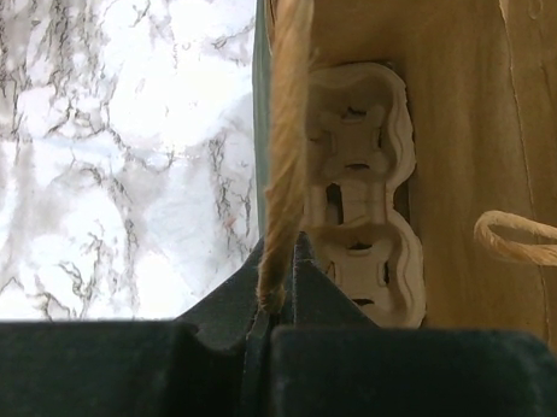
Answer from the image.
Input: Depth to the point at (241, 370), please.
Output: 0.051 meters.
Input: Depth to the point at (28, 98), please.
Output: 0.389 meters.
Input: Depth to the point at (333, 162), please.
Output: 0.307 meters.
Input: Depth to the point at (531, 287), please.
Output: 0.189 meters.
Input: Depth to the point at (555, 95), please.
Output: 0.170 meters.
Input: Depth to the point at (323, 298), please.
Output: 0.091 meters.
